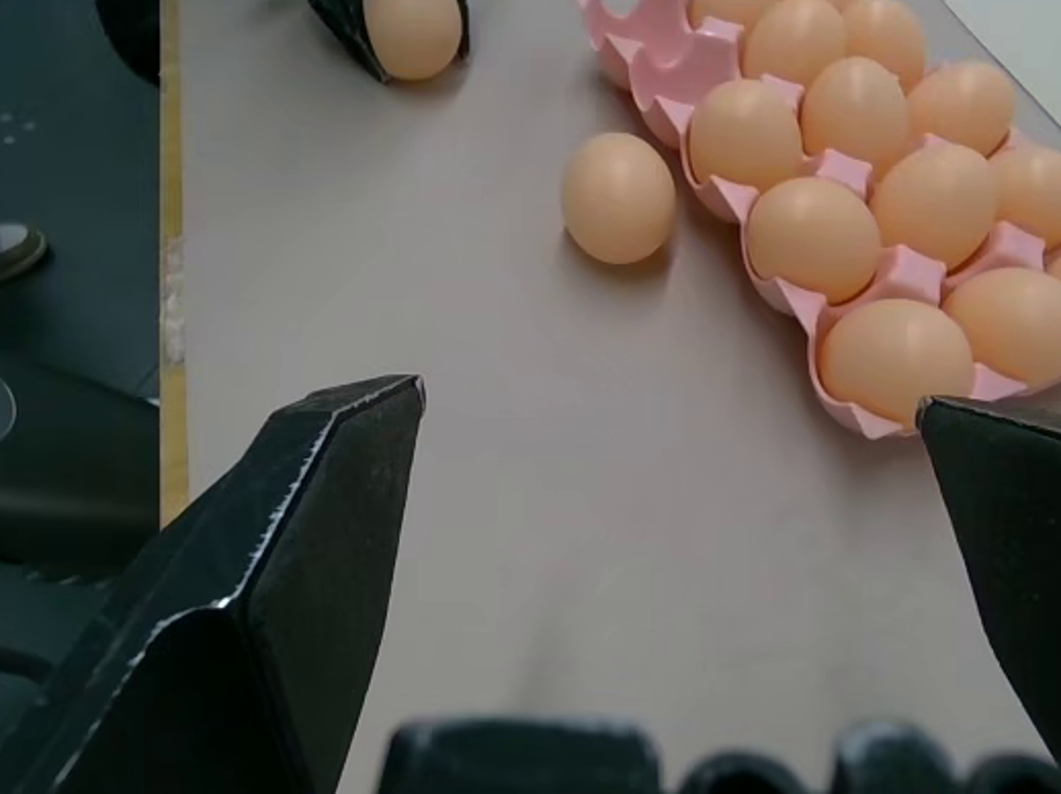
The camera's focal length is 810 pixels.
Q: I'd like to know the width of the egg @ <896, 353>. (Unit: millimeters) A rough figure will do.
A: ~41 millimeters
